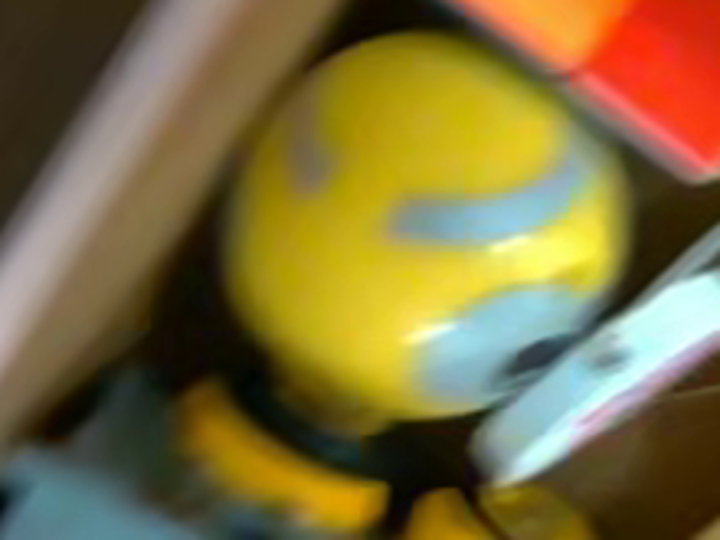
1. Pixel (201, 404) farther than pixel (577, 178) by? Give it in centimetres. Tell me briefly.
Approximately 3.3 centimetres.
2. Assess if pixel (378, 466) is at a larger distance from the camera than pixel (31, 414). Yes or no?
yes
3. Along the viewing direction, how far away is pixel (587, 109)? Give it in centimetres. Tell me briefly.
Somewhere near 14.5 centimetres.
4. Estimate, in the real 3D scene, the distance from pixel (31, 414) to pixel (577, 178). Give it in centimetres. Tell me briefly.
It comes to 7.8 centimetres.
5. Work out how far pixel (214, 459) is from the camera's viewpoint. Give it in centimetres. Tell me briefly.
Pixel (214, 459) sits about 17.1 centimetres away.
